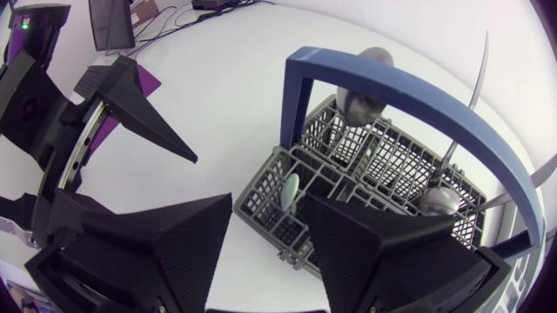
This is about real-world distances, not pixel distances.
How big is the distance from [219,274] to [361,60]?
0.878 feet

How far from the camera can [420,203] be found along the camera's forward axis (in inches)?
4.69

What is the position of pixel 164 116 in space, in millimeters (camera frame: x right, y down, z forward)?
(-223, -63, 373)

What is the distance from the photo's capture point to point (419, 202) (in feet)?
0.399

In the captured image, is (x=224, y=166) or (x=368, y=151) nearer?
(x=368, y=151)

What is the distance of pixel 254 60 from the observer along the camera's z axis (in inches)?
17.21

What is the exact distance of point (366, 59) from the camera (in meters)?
0.071

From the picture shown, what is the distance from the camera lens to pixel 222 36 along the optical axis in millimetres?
541

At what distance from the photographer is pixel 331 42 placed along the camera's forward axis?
457 millimetres

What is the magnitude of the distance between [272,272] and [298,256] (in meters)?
0.129

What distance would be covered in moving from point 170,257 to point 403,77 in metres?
0.104

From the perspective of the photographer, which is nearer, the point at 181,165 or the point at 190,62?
the point at 181,165

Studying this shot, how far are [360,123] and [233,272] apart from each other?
22.6cm

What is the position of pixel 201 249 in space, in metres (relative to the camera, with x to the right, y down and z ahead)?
(-0.029, 0.043, 0.071)

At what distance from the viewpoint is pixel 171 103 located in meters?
0.394

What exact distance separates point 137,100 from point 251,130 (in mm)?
231

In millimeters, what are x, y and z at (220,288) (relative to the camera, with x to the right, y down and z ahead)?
(-64, 183, 201)

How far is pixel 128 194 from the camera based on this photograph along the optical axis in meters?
0.286

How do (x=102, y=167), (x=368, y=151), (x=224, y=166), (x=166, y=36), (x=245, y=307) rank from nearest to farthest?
(x=368, y=151) < (x=245, y=307) < (x=224, y=166) < (x=102, y=167) < (x=166, y=36)

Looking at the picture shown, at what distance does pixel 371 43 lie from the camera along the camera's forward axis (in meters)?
0.447

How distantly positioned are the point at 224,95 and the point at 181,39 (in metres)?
0.414

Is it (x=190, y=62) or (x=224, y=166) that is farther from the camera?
(x=190, y=62)

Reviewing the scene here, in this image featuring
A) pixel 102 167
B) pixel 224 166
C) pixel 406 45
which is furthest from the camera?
pixel 406 45
